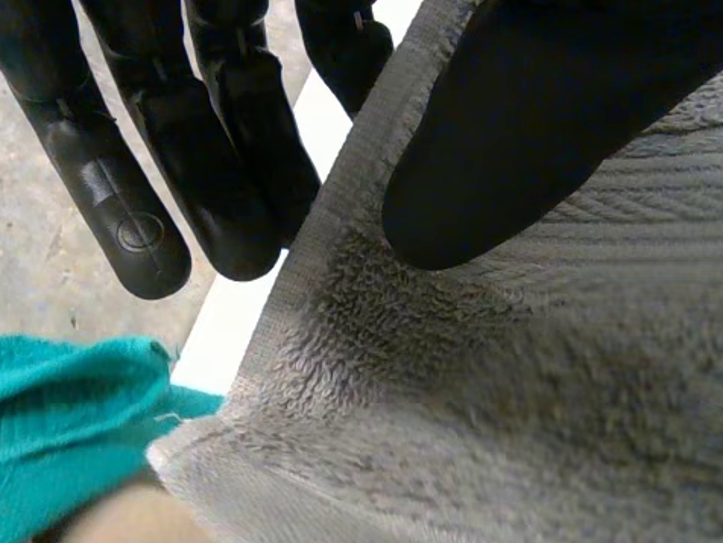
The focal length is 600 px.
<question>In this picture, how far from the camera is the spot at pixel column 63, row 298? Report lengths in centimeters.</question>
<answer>50.1 centimeters</answer>
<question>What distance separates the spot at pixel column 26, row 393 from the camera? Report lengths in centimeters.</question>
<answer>19.7 centimeters</answer>
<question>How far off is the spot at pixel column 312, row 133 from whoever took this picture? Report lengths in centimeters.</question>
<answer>51.8 centimeters</answer>
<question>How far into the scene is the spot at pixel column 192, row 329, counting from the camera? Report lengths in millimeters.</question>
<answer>554 millimeters</answer>
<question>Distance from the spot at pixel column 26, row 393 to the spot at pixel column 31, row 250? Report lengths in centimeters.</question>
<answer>34.2 centimeters</answer>
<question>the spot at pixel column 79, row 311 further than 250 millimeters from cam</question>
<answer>yes</answer>
